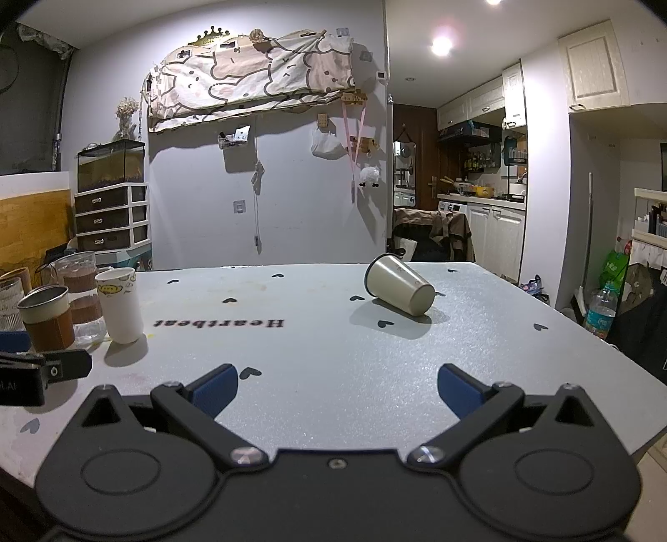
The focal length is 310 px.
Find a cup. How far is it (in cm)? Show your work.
Position in the image: (400, 290)
Endpoints: (367, 267), (433, 301)
Span in pixels = √((433 − 367)² + (301 − 267)²) = 74 px
Physical span ≈ 12.6 cm
Distance = focal length × physical span ÷ span in pixels = 310 × 12.6 ÷ 74 = 52.8 cm
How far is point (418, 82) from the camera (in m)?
2.35
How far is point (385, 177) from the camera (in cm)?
132.2
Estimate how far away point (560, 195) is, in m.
1.41
